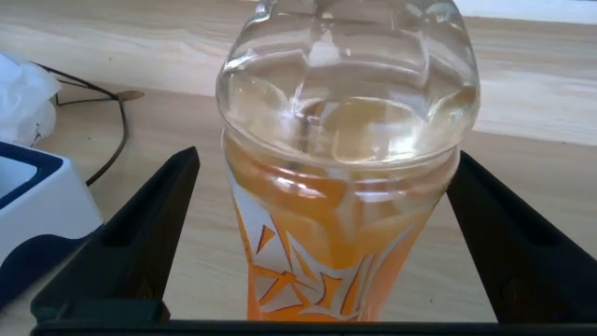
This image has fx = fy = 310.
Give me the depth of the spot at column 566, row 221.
0.292 meters.
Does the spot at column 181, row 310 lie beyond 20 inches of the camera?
No.
